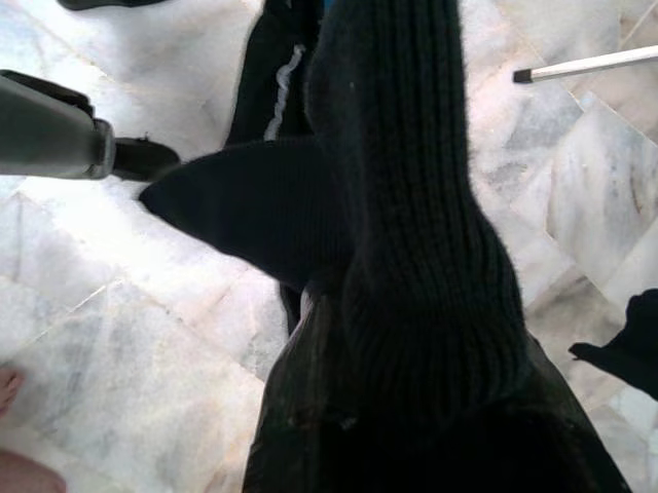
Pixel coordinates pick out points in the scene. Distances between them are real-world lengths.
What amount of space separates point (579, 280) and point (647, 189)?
0.863 ft

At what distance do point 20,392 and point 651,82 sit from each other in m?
1.397

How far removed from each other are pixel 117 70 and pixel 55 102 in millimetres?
386

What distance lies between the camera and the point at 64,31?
2.161ft

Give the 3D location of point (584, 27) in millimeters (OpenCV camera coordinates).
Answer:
(532, -447, 858)

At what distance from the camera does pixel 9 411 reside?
28.05 inches

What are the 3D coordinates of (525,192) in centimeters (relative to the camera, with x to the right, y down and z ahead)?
(41.7, -10.5, 87.4)

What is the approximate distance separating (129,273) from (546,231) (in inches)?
33.35

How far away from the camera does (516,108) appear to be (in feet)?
2.774

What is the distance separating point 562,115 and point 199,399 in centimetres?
93.6

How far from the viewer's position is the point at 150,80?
0.694 meters

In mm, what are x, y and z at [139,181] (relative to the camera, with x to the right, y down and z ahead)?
(-314, -101, 685)

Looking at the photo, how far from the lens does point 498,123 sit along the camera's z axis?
2.759 ft

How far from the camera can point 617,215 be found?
0.931 metres

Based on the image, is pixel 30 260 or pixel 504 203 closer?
pixel 30 260

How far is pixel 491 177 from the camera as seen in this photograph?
85.3cm

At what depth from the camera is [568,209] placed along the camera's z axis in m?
0.902

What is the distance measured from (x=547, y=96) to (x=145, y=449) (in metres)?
1.062

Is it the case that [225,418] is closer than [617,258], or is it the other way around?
[225,418]

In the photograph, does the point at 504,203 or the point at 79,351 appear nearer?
the point at 79,351

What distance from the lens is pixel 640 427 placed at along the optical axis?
3.320 feet
